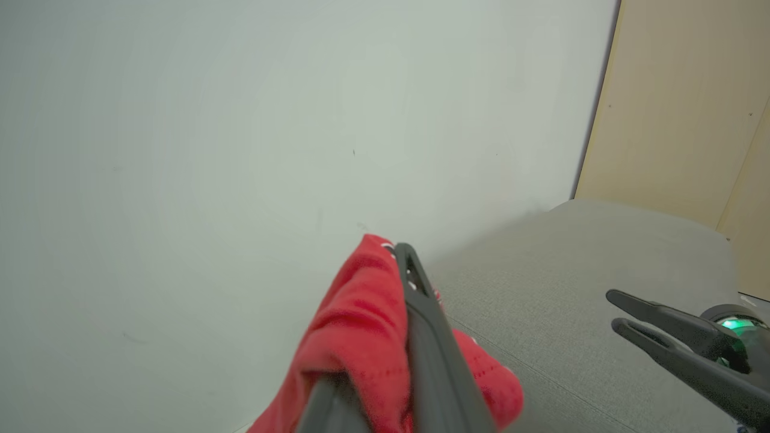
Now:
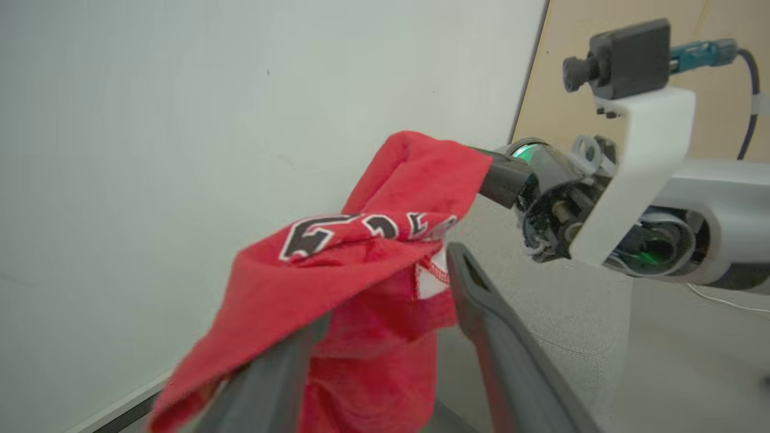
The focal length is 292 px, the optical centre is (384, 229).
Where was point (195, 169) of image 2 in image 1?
[290, 232]
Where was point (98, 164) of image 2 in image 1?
[216, 231]
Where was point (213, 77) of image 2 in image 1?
[312, 153]
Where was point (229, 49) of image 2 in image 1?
[326, 128]
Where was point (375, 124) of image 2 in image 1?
[445, 183]
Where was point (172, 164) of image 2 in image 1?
[272, 228]
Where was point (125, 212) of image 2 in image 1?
[231, 271]
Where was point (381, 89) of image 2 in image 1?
[452, 150]
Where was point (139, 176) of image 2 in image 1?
[246, 240]
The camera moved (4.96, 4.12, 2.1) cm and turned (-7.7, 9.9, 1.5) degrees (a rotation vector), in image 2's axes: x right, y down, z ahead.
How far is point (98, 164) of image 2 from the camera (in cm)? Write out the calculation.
In image 1: (216, 231)
Lens distortion: too large to triangulate
Depth ≈ 37.8 cm
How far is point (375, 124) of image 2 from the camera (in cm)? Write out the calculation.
In image 1: (445, 183)
Lens distortion: small
With the camera's turn undone = (445, 183) rotated by (7.7, -9.9, -1.5) degrees = (393, 142)
Parallax in x = 393 − 375 = 18 px
Pixels from centre = 393 − 384 = 9 px
Depth = (focal length × move right − pixels from centre × move ahead) ÷ parallax = (292 × 4.96 − 9 × 2.1) ÷ 18 = (1448.32 − 18.9) ÷ 18 = 1429.42 ÷ 18 = 79.4 cm
